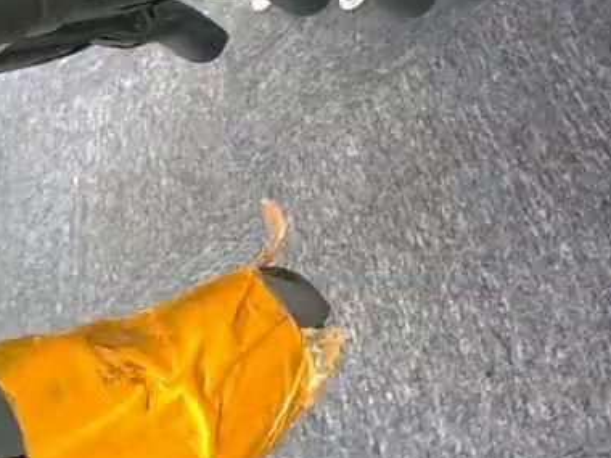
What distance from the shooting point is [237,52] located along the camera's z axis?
3.788ft

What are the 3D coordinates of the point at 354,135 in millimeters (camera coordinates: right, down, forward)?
(63, -121, 906)

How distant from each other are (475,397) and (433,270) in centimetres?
14.5

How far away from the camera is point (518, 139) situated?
29.44 inches

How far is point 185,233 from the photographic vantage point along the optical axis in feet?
3.488

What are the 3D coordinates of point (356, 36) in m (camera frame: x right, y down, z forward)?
(0.070, -0.270, 0.978)

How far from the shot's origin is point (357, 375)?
2.515 ft

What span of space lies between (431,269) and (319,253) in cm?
16.6

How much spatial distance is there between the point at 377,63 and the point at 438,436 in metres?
0.490

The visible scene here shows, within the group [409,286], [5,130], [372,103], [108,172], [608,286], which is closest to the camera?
[608,286]

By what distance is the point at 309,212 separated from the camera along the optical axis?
91.0 centimetres

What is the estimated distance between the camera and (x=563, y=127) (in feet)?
2.350

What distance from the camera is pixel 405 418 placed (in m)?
0.708

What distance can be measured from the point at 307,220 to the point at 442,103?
22.3 cm

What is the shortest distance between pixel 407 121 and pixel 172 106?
51.7cm

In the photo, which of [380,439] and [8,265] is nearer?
[380,439]

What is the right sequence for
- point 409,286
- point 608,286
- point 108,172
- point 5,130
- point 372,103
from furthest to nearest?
point 5,130
point 108,172
point 372,103
point 409,286
point 608,286

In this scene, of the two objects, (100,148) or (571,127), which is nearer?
(571,127)

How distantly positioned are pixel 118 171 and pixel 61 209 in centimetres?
17.0

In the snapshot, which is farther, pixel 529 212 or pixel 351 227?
pixel 351 227

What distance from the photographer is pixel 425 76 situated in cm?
86.7

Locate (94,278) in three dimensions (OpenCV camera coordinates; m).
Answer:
(-0.361, 0.085, 1.181)

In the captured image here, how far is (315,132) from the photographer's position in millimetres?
957
